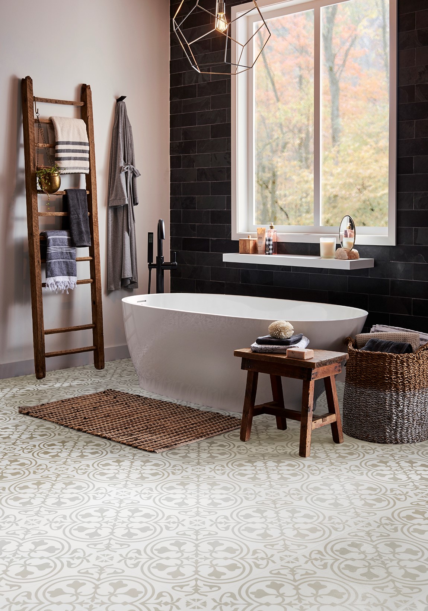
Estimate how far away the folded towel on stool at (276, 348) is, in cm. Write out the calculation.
Edge pixels: (251, 349), (309, 342)
True span across the view ≈ 30.9 cm
Span in the image = √((309 − 251)² + (349 − 342)²) = 58 px
Focal length ≈ 630 px
Distance from the camera = focal length × true span / span in the image = 630 × 30.9 / 58 = 335.6 cm
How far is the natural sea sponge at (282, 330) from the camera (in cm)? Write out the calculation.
Edge pixels: (268, 329), (294, 329)
True span across the view ≈ 13.7 cm
Span in the image = 294 − 268 = 26 px
Distance from the camera = focal length × true span / span in the image = 630 × 13.7 / 26 = 332.0 cm
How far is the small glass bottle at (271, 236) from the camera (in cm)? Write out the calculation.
Edge pixels: (271, 222), (271, 254)
True span across the view ≈ 25.8 cm
Span in the image = 254 − 222 = 32 px
Distance from the camera = focal length × true span / span in the image = 630 × 25.8 / 32 = 507.9 cm
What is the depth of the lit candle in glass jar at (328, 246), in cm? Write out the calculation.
Edge pixels: (327, 237), (327, 258)
True span across the view ≈ 15.9 cm
Span in the image = 258 − 237 = 21 px
Distance from the camera = focal length × true span / span in the image = 630 × 15.9 / 21 = 477.0 cm
